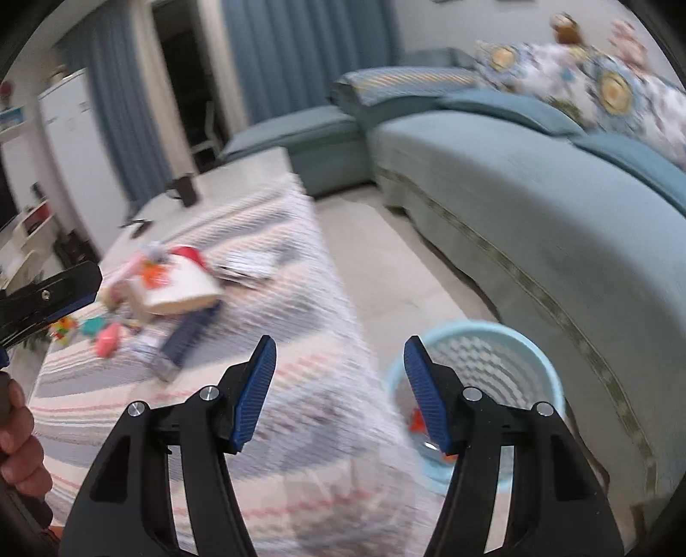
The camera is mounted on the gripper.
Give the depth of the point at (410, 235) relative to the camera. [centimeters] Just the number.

103.8

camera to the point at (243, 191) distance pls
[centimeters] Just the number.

66.2

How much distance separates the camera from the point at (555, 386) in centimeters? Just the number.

26.8

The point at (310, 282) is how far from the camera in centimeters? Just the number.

31.3

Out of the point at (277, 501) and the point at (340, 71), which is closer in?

point at (277, 501)

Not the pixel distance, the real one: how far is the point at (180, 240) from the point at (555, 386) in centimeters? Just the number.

74.9

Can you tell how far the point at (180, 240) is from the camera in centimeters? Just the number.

50.0

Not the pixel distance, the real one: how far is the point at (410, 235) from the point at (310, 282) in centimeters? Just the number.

80.9

